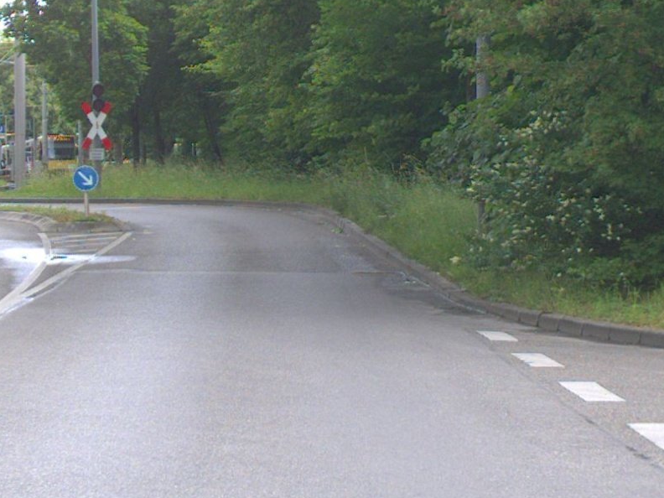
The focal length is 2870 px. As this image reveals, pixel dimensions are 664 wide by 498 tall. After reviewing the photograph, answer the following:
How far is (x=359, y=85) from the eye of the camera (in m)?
53.7

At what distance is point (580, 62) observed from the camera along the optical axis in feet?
103

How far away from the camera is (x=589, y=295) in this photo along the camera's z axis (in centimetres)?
2613

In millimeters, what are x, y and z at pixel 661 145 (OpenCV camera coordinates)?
(3142, -981, 27408)

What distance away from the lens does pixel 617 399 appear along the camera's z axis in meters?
17.6

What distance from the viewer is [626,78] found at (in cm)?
2649

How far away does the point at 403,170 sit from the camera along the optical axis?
158 ft

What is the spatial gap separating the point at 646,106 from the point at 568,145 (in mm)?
956

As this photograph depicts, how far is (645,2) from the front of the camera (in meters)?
26.2

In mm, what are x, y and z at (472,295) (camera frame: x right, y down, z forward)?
(1400, 461, 28643)

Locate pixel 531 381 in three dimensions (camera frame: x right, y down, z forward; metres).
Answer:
(1.30, 0.86, 18.86)

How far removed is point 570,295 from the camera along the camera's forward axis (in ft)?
85.4

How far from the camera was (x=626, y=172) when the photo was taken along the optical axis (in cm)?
2560
